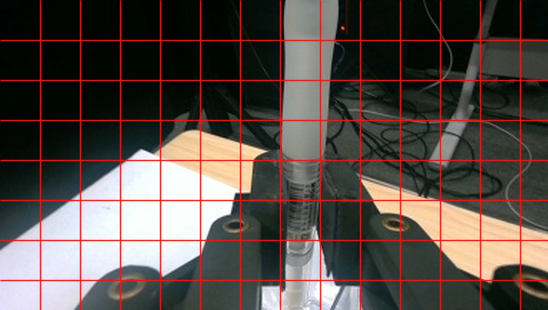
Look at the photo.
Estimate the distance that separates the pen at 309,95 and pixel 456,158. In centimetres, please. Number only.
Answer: 142.6
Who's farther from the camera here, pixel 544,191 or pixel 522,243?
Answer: pixel 544,191
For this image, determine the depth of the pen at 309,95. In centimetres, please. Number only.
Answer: 7.9
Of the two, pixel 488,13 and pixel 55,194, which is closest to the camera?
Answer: pixel 55,194
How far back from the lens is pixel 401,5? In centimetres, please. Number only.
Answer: 123.9
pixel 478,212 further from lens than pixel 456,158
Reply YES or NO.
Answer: NO
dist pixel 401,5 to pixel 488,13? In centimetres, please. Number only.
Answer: 30.4
